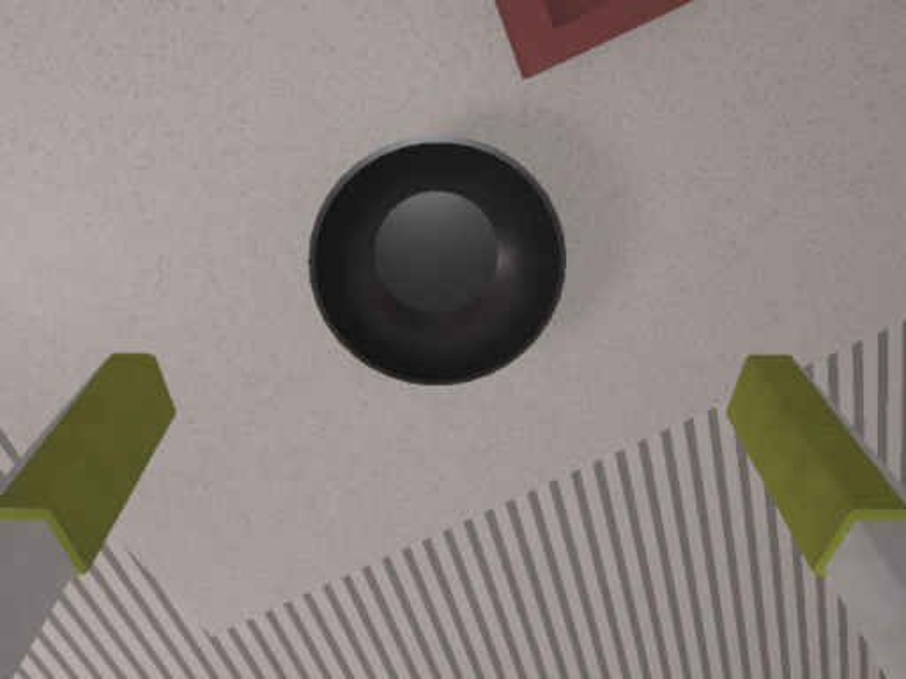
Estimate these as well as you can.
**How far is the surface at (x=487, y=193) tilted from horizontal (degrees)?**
39

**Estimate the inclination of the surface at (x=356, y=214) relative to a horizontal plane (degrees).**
45

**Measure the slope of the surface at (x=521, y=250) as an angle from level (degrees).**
42

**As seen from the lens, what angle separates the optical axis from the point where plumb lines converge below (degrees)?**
22

